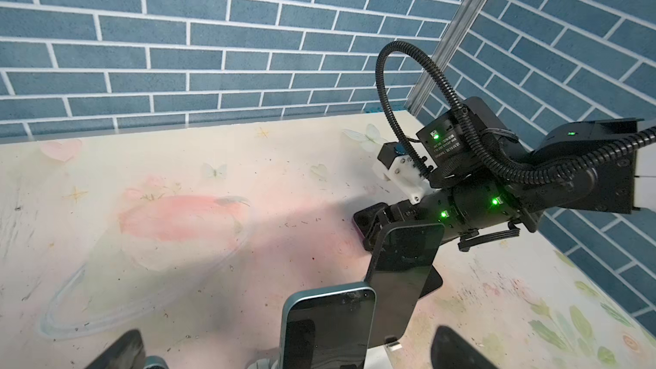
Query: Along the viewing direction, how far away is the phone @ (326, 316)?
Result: 20 centimeters.
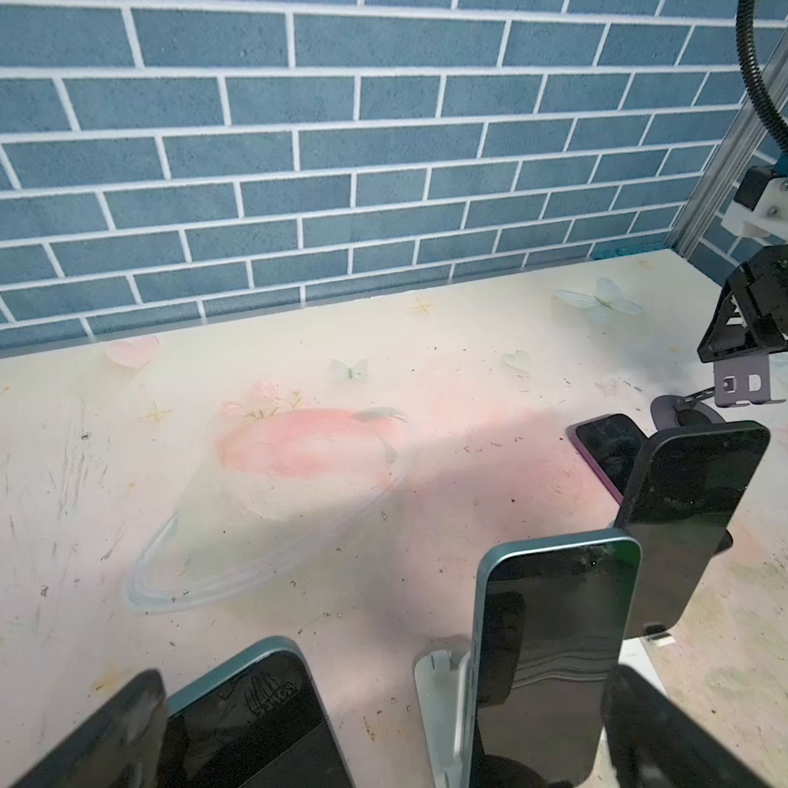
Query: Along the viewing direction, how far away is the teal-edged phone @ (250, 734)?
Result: 14 centimeters.
